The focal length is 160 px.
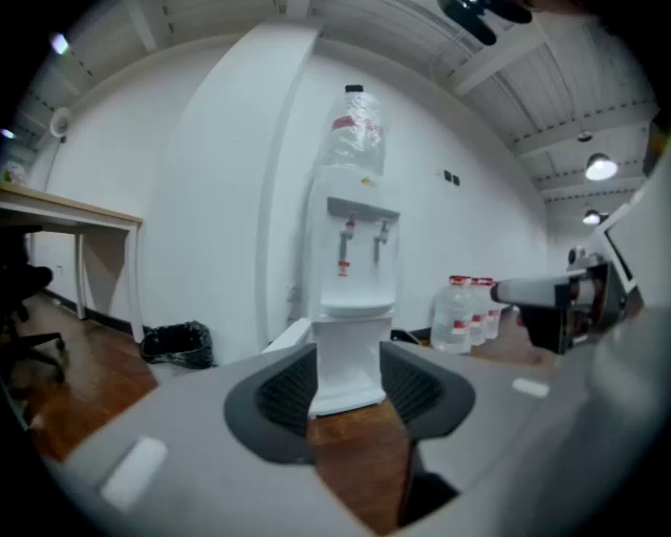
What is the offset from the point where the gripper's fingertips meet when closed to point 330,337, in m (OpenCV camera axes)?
(-0.030, 0.145, 0.297)

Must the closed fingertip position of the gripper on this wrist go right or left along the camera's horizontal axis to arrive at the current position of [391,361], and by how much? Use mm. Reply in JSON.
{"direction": "right", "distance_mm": 26}

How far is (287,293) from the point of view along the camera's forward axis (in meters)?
0.753

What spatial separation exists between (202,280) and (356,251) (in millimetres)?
539

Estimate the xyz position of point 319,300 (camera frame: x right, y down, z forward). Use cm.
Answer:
(-5.1, 9.2, 39.8)

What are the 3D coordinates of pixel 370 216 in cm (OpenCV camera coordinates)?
(9.4, -14.5, 45.2)

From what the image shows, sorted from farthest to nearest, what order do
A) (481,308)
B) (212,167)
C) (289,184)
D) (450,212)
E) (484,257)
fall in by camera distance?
(484,257) > (450,212) > (481,308) > (289,184) > (212,167)

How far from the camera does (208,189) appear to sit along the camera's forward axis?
0.443m

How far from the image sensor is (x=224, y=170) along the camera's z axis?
45.6cm

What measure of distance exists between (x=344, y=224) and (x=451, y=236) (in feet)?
3.517

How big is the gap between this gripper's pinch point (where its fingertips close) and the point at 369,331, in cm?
37.7

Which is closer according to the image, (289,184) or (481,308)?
(289,184)

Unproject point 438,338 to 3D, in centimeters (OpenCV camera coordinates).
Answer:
(64.7, 47.6, 86.7)

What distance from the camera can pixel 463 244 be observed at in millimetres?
1113

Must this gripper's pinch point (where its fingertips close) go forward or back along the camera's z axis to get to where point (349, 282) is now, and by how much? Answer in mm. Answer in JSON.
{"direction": "forward", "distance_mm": 344}

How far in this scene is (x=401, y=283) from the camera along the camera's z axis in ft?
1.585

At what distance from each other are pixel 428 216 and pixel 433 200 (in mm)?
149

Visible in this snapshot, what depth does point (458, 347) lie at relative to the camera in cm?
77.4

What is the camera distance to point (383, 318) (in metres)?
0.454

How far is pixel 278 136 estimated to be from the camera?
0.578 m

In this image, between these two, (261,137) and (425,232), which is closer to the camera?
(261,137)

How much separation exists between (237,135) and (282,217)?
0.418 m

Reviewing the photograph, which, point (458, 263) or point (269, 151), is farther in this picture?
point (458, 263)

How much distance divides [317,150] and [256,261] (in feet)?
2.318

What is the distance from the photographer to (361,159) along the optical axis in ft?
1.536

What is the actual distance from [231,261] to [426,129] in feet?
5.612

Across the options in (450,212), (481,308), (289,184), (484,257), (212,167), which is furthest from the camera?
(484,257)
